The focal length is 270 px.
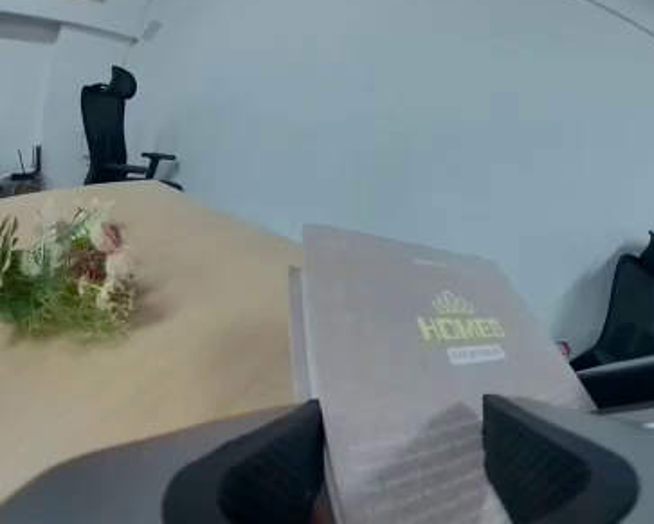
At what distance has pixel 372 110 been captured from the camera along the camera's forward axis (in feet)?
3.923

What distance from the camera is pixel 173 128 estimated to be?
1.830 metres

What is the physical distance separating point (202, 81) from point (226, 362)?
79.02 inches

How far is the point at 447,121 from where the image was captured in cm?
104.9

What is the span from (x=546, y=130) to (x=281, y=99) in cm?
133.5

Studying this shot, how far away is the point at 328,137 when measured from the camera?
52.31 inches

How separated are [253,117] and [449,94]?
107.7 centimetres

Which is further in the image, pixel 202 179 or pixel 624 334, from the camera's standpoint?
pixel 202 179

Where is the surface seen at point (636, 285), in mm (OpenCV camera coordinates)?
(1276, 98, 669)

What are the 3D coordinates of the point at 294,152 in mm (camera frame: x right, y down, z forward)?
(-188, -583, 1434)

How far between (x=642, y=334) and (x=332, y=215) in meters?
1.625

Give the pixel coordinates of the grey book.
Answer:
(422, 380)

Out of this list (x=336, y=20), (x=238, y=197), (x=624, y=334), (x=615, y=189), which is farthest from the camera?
(x=238, y=197)

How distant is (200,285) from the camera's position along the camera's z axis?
36.3 cm

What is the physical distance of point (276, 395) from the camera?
23.3 centimetres

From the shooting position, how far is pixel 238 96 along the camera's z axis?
4.984 feet

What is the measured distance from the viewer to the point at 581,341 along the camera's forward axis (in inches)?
38.24
